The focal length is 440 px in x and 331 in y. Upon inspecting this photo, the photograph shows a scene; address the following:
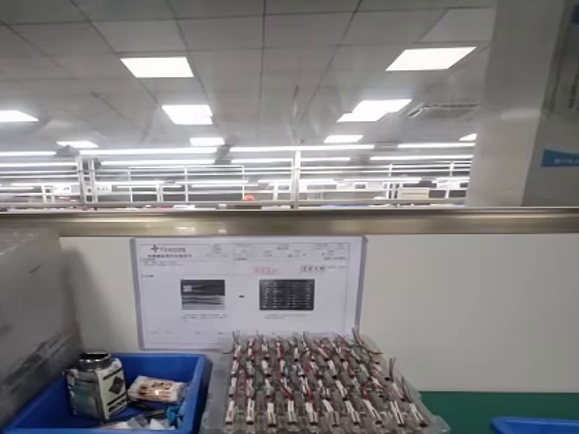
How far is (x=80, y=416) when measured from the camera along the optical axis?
45.5cm

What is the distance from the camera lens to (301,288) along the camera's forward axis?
59.5cm

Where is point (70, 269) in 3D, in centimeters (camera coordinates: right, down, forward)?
(-29.1, 8.6, 54.3)

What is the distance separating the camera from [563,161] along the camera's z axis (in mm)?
2846

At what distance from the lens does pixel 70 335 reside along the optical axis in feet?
1.706

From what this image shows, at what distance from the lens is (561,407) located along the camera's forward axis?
1.876 feet

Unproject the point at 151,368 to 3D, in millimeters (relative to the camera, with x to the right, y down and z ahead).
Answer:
(-199, 288, 569)

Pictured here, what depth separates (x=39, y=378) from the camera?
1.403 feet

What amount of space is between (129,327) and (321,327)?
275 millimetres

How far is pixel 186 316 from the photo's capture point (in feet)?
1.902

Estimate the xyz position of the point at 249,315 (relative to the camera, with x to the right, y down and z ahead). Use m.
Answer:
(-0.054, 0.180, 0.587)

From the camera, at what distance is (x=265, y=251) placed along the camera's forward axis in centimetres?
58.9

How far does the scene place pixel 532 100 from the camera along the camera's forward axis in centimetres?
271.6
